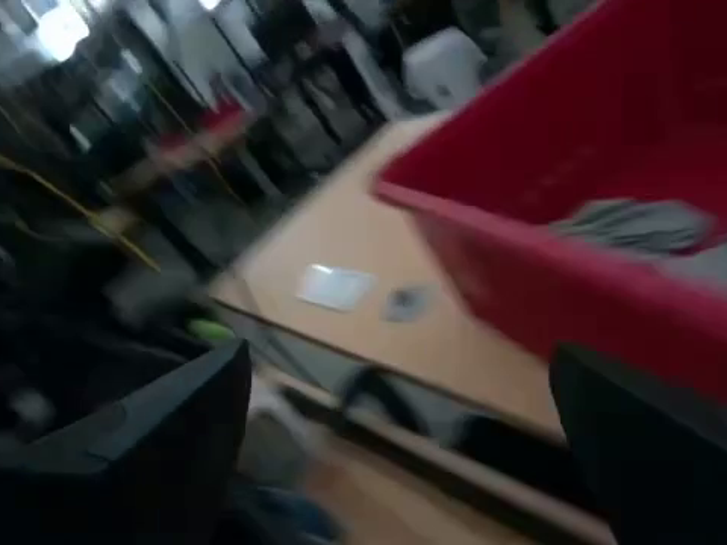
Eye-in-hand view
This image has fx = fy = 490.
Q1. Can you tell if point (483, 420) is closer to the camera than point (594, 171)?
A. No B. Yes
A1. B

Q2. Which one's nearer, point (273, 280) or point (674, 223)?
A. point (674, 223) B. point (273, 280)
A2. A

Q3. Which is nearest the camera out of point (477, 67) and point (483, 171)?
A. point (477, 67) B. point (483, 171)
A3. B

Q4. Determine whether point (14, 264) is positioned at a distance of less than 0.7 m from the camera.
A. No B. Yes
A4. B

